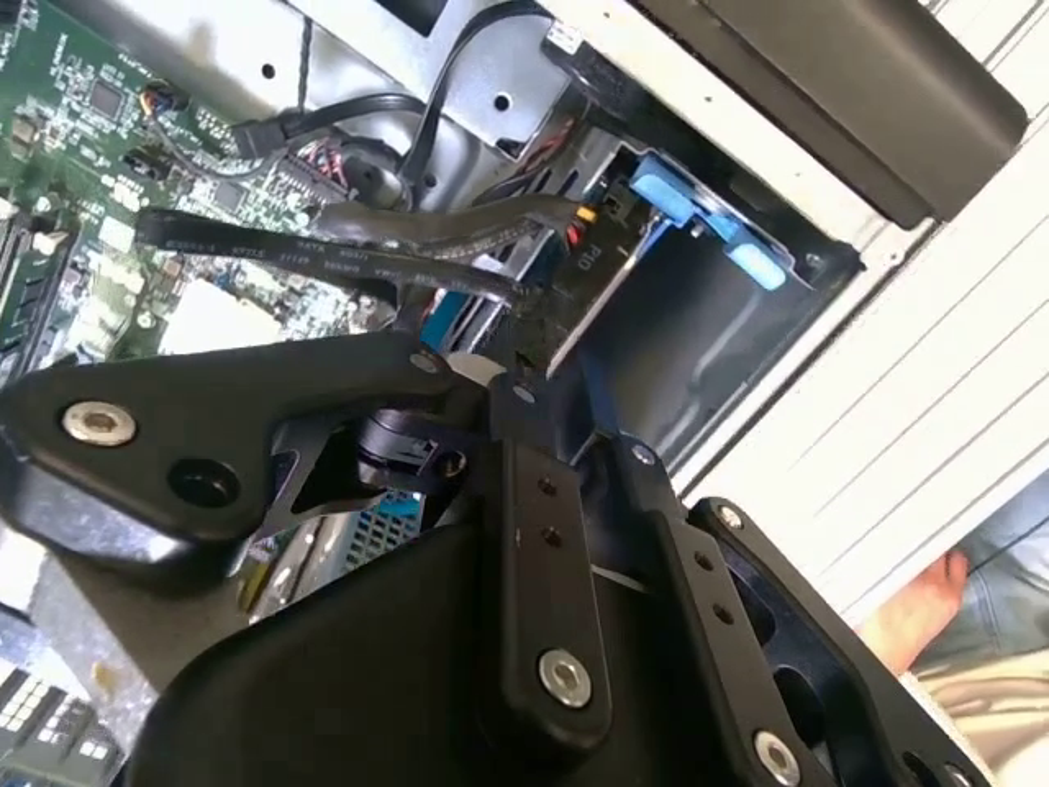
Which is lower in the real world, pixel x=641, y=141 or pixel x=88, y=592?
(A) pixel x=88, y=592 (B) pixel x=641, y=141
(B) pixel x=641, y=141
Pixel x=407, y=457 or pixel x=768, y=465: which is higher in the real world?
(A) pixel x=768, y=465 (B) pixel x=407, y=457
(B) pixel x=407, y=457
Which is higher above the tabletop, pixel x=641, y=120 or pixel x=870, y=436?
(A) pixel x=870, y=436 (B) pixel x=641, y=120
(B) pixel x=641, y=120
